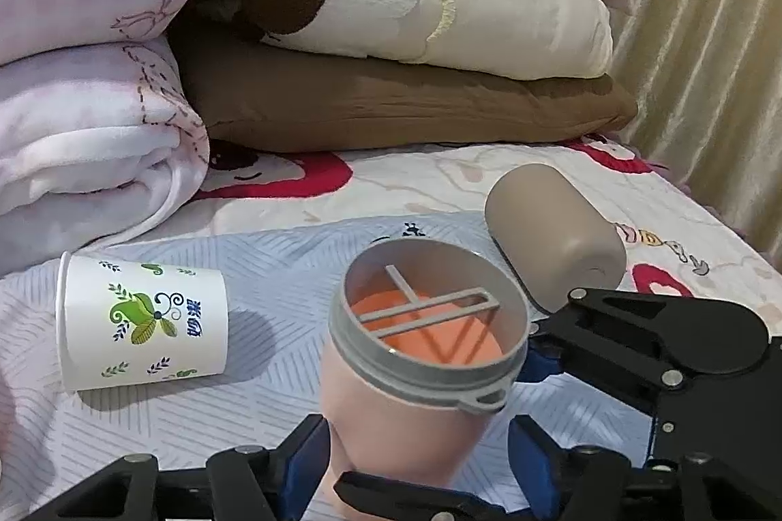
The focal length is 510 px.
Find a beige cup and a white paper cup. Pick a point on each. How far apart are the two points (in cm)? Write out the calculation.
Beige cup: pixel (428, 326), depth ≈ 14.9 cm
White paper cup: pixel (129, 324), depth ≈ 19.3 cm
Gap in the image plane ≈ 12.6 cm
Depth gap = 19.3 - 14.9 = 4.4 cm
Distance = √(gap in the image plane² + depth gap²) = √(12.6² + 4.4²) = 13.3 cm
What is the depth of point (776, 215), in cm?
78.2
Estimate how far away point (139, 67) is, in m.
0.294
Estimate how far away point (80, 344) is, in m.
0.180
